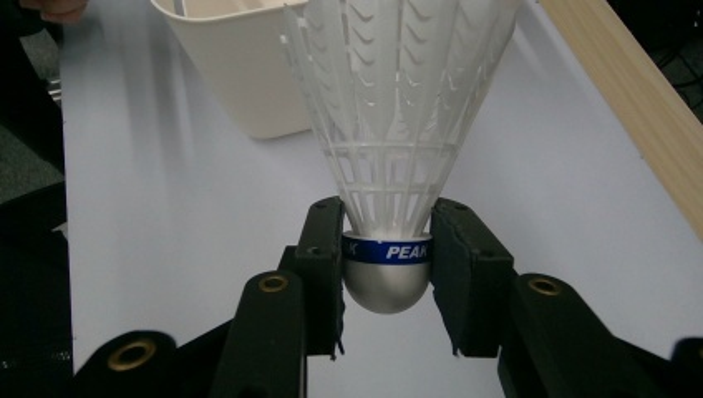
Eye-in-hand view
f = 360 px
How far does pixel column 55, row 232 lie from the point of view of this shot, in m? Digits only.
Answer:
0.418
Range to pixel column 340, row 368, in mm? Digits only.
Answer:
265
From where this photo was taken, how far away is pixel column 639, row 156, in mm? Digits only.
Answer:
330
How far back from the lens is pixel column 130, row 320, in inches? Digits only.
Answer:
11.0
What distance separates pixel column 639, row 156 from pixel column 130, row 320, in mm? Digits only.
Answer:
461
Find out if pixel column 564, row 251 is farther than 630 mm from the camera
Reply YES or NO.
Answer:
NO
